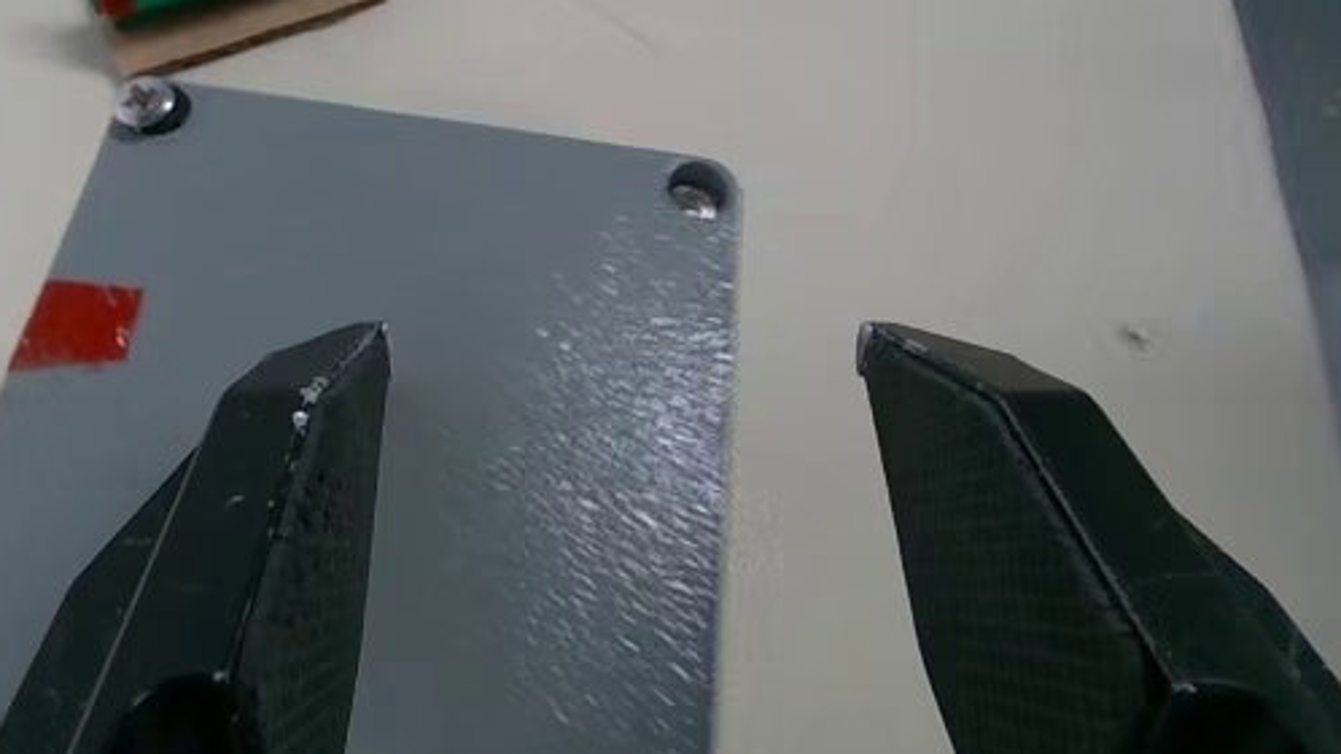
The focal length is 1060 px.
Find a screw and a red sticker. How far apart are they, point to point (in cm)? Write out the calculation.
Screw: pixel (152, 106), depth ≈ 12.8 cm
Red sticker: pixel (79, 327), depth ≈ 11.4 cm
Offset in the image plane ≈ 2.6 cm
Depth offset = 12.8 - 11.4 = 1.4 cm
Distance = √(offset in the image plane² + depth offset²) = √(2.6² + 1.4²) = 3.0 cm
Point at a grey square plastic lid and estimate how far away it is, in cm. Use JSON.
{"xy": [545, 276], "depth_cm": 12.3}
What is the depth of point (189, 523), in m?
0.064
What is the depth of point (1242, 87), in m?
0.233
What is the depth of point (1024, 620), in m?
0.068
